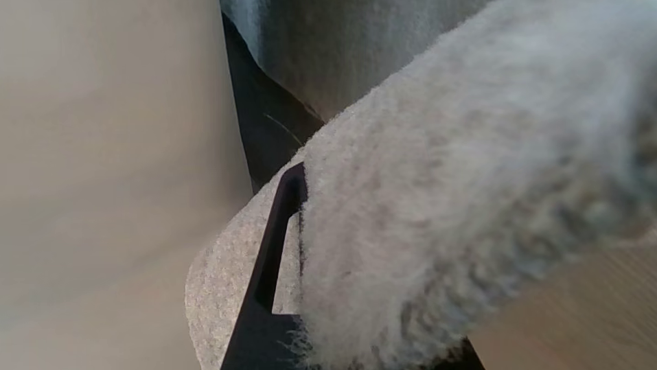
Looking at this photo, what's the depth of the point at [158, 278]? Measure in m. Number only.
0.338
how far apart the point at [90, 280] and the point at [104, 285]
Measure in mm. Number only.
11
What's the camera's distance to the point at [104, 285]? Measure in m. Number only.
0.323
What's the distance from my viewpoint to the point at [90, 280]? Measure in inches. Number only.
12.4
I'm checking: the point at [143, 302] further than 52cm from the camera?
No
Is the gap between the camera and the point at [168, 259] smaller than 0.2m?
No
